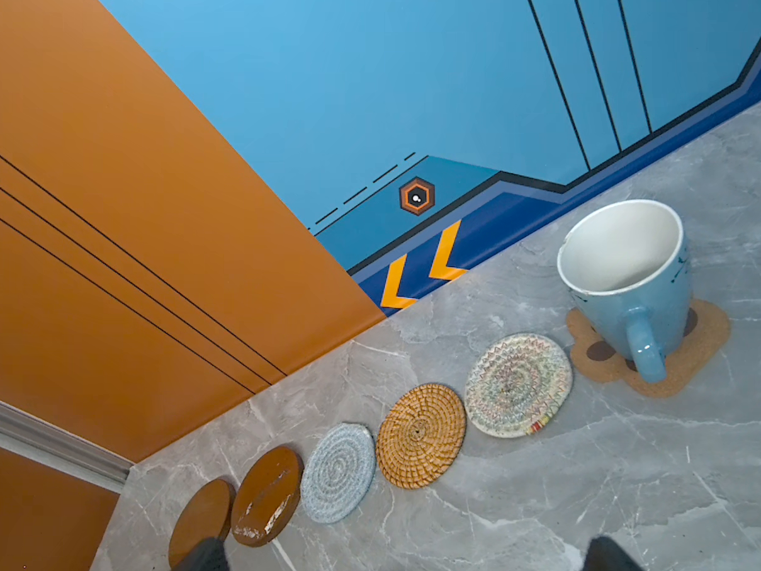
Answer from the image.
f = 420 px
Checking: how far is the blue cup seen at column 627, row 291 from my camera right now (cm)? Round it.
27 cm
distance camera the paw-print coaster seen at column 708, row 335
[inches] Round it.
13 in
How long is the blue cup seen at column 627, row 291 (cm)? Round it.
12 cm
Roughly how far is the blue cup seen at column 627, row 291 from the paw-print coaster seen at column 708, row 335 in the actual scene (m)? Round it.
0.12 m
